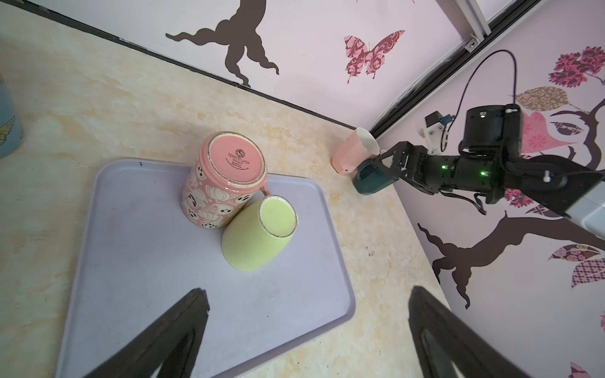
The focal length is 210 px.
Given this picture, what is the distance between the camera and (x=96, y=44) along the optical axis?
13.70 inches

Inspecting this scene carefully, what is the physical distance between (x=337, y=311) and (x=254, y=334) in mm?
159

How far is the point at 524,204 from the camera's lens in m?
0.555

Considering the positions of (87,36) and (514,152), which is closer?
(514,152)

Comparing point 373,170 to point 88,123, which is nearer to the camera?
point 88,123

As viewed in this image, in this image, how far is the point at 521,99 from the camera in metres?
0.574

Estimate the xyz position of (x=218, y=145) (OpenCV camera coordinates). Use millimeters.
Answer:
(-103, -40, 253)

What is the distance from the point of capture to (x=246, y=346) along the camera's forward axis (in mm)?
272

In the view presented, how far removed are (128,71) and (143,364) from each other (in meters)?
0.451

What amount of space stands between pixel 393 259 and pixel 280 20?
60.4cm

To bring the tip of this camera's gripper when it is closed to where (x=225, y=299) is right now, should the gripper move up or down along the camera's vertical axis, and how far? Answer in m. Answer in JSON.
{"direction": "down", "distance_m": 0.098}

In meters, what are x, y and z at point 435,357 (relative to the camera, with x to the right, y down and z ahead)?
(0.047, 0.060, 0.077)

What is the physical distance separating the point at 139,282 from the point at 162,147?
7.26 inches

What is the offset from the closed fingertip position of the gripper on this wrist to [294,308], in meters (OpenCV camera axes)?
(-0.017, 0.137, 0.237)

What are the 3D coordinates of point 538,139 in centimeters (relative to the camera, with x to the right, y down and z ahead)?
(60.3, -10.0, 54.3)

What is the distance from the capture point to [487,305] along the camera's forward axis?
0.597m

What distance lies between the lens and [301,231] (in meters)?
0.413

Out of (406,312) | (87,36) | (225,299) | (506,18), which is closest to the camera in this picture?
(225,299)

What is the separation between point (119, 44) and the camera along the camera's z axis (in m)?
0.374

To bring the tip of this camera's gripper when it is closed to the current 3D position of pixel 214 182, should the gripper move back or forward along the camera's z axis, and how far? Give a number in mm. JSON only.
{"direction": "forward", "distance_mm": 137}

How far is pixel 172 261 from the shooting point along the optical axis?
268mm

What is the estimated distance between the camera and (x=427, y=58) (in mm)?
692

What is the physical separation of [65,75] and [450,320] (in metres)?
0.488

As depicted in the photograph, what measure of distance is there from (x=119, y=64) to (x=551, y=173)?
0.650 meters

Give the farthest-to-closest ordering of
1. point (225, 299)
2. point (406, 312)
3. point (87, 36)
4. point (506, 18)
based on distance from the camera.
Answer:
point (506, 18), point (406, 312), point (87, 36), point (225, 299)

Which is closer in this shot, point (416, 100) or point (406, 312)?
point (406, 312)

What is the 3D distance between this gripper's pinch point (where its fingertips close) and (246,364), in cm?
24.3
